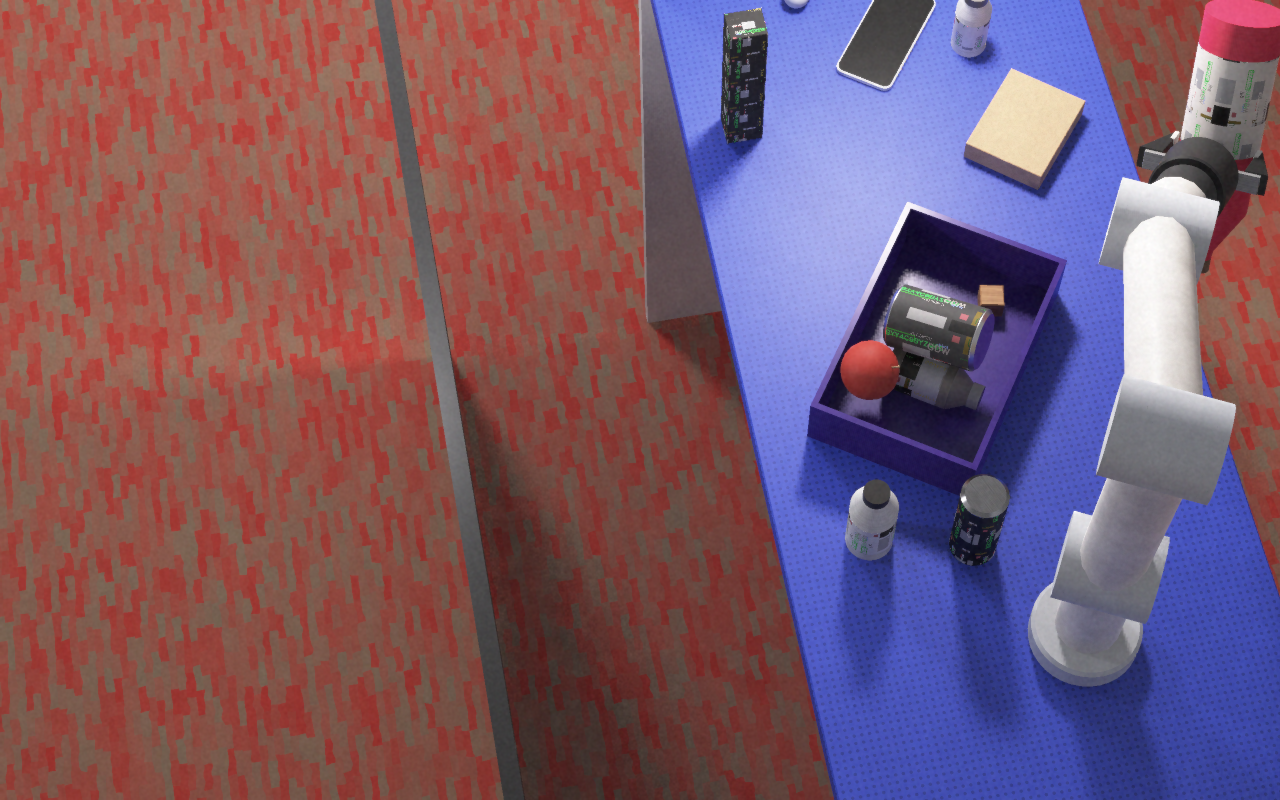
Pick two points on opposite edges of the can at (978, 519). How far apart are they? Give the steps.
Physical span ≈ 5.2 cm
Opposite edges: (956, 514), (1002, 525)
Span in the image = √((1002 − 956)² + (525 − 514)²) = 47 px
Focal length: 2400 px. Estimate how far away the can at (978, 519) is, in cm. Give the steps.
Distance from the camera = focal length × physical span / span in the image = 2400 × 5.2 / 47 = 265.5 cm
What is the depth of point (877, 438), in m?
2.709
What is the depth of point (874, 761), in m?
2.591
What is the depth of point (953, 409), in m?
2.789
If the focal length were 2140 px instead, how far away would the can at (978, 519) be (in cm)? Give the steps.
Distance from the camera = focal length × physical span / span in the image = 2140 × 5.2 / 47 = 236.8 cm
